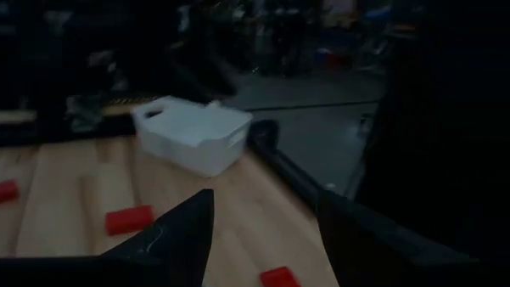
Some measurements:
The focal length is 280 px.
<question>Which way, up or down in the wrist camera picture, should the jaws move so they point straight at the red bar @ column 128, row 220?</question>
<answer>down</answer>
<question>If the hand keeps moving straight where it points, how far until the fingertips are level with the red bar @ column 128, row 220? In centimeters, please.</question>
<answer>20.9</answer>
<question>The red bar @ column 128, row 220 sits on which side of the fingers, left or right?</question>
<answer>left</answer>
